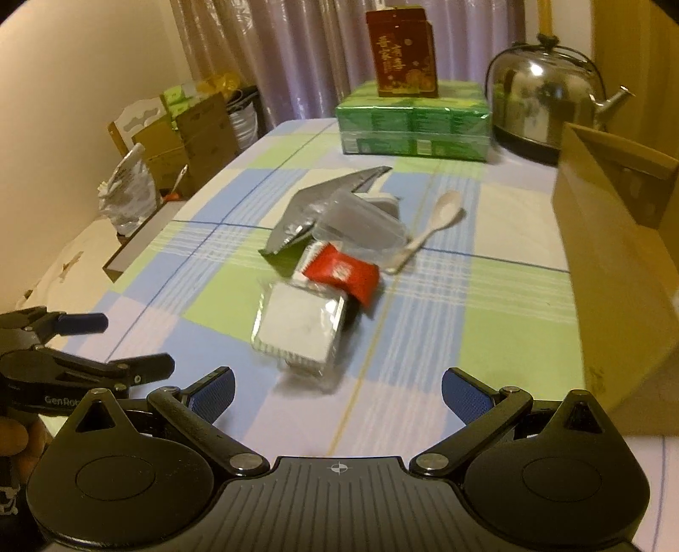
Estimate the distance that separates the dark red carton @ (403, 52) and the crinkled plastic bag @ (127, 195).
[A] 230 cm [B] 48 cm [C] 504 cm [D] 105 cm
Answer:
[D] 105 cm
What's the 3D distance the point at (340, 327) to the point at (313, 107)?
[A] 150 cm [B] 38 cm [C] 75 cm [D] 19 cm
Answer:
[A] 150 cm
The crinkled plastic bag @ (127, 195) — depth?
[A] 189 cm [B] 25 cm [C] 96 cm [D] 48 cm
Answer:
[C] 96 cm
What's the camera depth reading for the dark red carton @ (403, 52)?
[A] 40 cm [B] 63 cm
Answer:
[A] 40 cm
